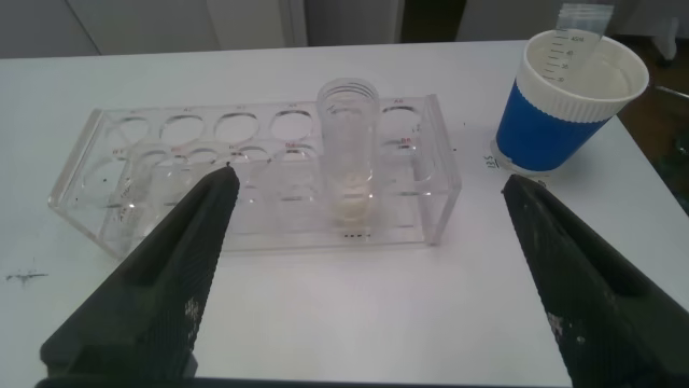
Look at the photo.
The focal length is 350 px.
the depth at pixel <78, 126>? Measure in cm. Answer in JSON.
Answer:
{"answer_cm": 31.8}
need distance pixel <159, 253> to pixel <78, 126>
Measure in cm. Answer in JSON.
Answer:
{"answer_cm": 31.7}
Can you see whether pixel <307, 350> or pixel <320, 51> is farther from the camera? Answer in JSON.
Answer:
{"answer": "pixel <320, 51>"}
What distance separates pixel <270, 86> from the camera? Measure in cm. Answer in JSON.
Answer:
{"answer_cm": 34.7}
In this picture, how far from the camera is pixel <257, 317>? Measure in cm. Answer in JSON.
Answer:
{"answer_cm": 22.8}
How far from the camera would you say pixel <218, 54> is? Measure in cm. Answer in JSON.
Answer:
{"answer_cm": 37.5}
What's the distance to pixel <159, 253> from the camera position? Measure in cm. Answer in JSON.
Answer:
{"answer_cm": 8.3}
